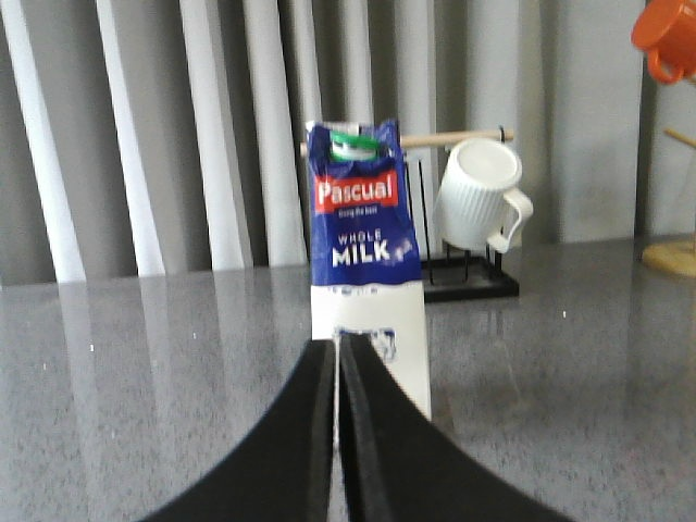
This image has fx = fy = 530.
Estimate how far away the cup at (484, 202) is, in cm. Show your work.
Real size ≈ 12.0 cm
Opposite edges: (471, 249), (502, 143)
Size in pixels = √((502 − 471)² + (249 − 143)²) = 110 px
Distance from the camera = focal length × real size / size in pixels = 530 × 12.0 / 110 = 57.8 cm
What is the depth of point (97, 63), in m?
0.757
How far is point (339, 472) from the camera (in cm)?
32.2
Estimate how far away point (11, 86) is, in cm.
73.9
